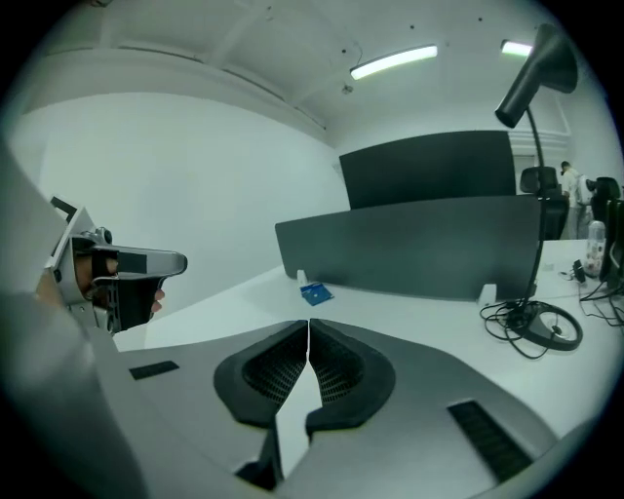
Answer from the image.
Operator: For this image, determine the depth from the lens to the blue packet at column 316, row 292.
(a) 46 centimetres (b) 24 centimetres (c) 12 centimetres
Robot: a
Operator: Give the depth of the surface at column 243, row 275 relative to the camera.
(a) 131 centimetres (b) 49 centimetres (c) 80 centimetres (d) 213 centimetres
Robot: a
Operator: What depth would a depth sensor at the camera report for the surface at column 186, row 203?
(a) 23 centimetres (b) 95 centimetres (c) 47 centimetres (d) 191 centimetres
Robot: b
